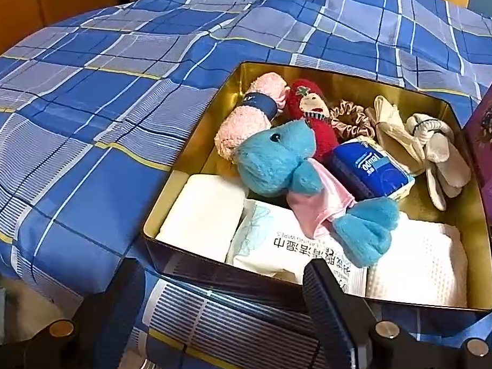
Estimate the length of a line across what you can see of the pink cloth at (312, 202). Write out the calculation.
True span ≈ 4.5 cm
Opposite edges: (297, 219), (335, 177)
Span in pixels = √((335 − 297)² + (219 − 177)²) = 57 px
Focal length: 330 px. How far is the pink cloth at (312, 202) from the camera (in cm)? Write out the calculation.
Distance from the camera = focal length × true span / span in pixels = 330 × 4.5 / 57 = 26.1 cm
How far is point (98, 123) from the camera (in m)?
0.404
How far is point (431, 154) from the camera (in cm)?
29.2
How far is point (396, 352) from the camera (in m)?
0.063
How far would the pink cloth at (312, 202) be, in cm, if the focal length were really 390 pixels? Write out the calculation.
Distance from the camera = focal length × true span / span in pixels = 390 × 4.5 / 57 = 30.8 cm
